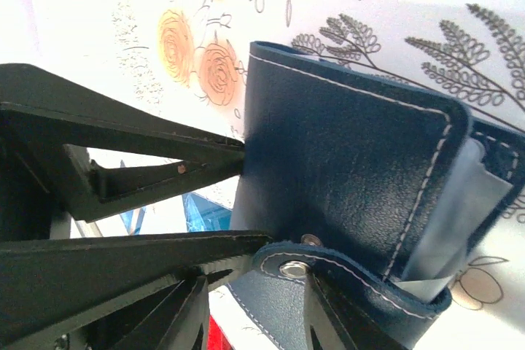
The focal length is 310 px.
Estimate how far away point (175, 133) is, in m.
0.104
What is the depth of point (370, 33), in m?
0.083
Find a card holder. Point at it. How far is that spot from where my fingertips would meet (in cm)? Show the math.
Where the fingertips would meet: pixel (260, 289), depth ≈ 9.5 cm
Card holder: pixel (356, 138), depth ≈ 7.4 cm
Forward = object depth - fingertip depth = 7.4 - 9.5 = -2.1 cm
Right of the fingertips ≈ 2.2 cm
Down from the fingertips ≈ -4.3 cm
Distance = √(forward² + right² + down²) = √((-2.1)² + 2.2² + (-4.3)²) = 5.3 cm
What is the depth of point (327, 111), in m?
0.079
